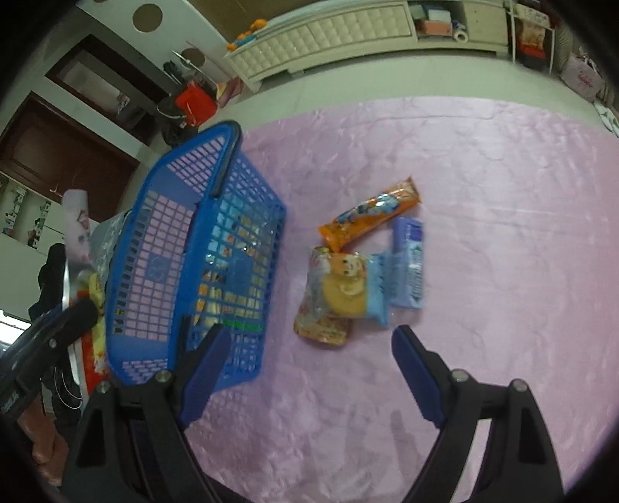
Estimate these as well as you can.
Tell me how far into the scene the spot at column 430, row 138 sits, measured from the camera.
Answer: Around 9in
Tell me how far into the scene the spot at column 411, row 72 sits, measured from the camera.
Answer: Around 31in
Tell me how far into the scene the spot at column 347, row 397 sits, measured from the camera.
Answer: Around 8in
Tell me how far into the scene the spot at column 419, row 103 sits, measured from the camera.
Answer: Around 10in
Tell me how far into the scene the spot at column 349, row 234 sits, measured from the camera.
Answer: Around 9in
